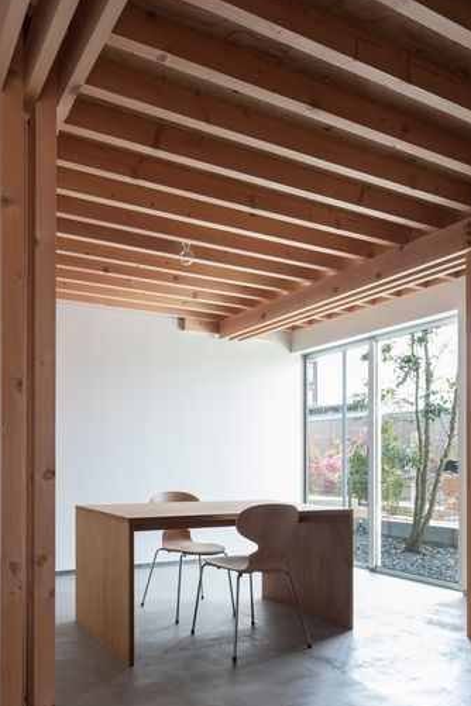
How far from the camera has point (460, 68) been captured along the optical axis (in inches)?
119

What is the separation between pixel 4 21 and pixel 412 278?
3.93m

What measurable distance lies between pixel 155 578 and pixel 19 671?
13.2ft

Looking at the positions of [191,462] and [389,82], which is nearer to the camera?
[389,82]

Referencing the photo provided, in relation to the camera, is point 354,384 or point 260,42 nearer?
point 260,42

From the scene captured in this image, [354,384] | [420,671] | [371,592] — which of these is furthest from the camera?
[354,384]

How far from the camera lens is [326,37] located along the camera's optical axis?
2.61 m

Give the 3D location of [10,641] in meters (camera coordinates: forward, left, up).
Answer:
(2.58, 0.83, -1.07)

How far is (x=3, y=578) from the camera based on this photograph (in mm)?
2581

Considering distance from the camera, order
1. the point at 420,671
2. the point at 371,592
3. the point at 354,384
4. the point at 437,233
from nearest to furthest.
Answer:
the point at 420,671
the point at 437,233
the point at 371,592
the point at 354,384

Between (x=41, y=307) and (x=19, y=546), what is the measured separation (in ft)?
3.02

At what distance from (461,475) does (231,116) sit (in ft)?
13.2

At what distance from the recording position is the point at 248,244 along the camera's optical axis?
5210 mm

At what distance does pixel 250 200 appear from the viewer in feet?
14.1

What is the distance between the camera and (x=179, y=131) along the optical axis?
3.57 meters

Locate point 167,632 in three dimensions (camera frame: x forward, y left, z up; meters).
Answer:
(4.49, 0.44, -1.80)

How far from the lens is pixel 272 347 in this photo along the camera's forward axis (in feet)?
27.0

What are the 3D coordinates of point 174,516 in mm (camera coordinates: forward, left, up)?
(3999, 355, -944)

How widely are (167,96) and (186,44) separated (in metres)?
0.41

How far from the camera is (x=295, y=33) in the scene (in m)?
2.51

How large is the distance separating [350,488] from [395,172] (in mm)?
4281

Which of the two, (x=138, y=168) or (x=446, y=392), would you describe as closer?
(x=138, y=168)

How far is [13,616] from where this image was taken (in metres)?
2.59
